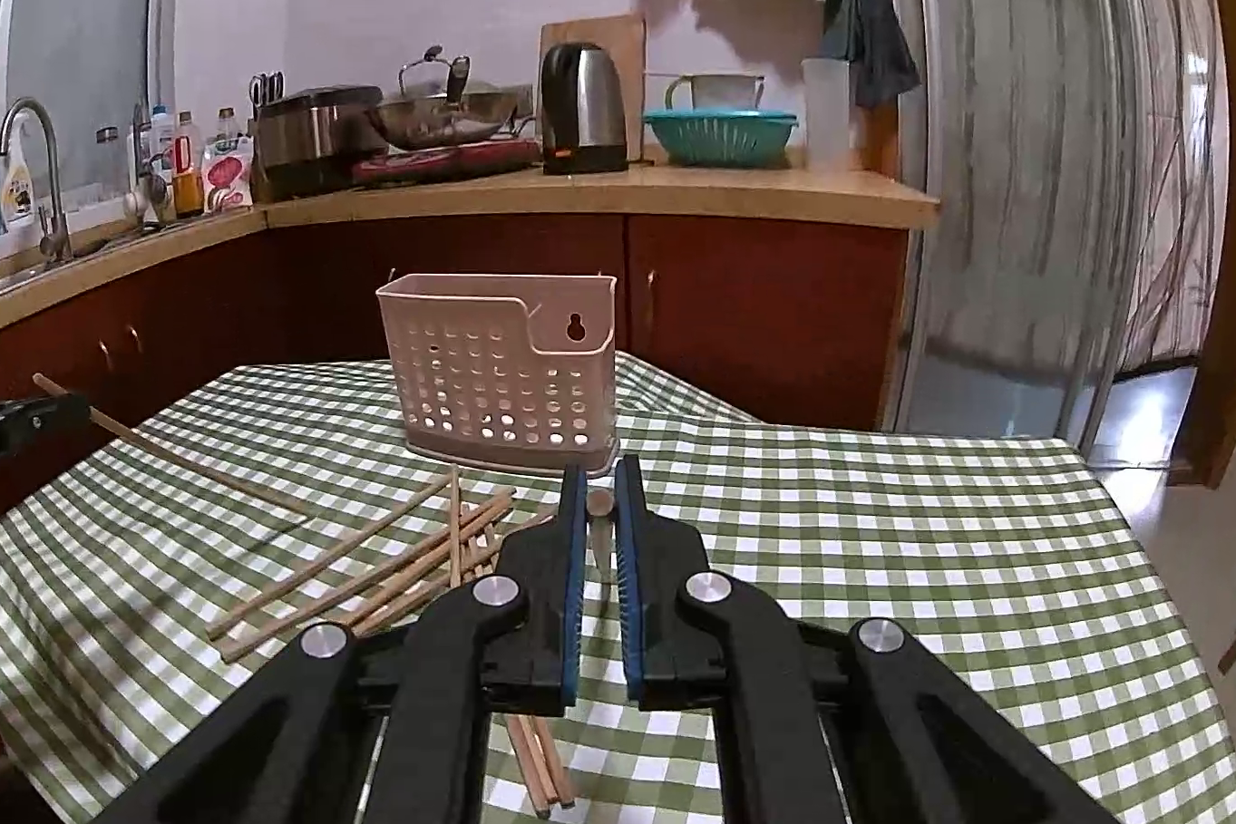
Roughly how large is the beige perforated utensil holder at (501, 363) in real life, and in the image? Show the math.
Real size: about 15.7 cm
Edge pixels: (496, 467), (498, 275)
Size in pixels = sqrt((498 - 496)^2 + (467 - 275)^2) = 192 px
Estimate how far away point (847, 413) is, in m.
0.728
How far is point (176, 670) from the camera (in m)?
0.217
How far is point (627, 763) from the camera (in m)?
0.201
